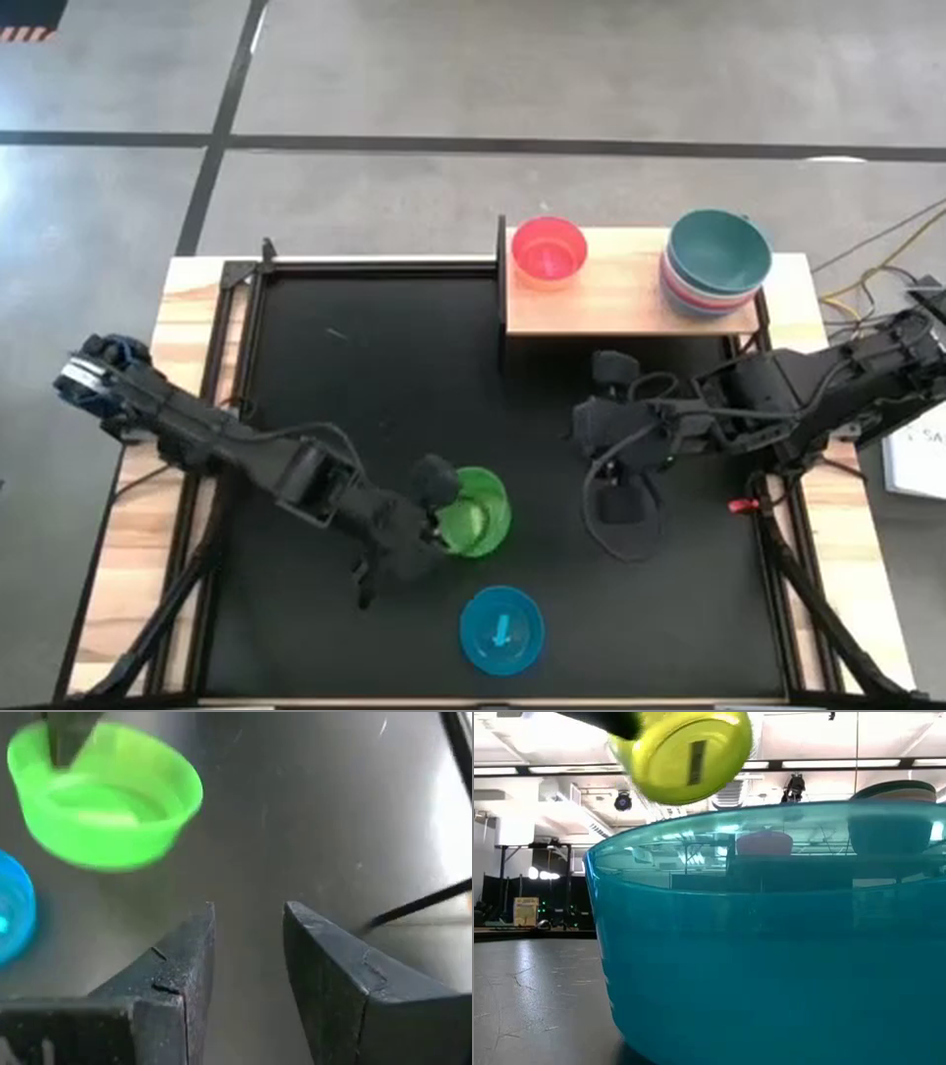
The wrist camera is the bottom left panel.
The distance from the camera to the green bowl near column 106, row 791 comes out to 27.6 cm.
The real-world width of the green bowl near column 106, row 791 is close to 10.6 cm.
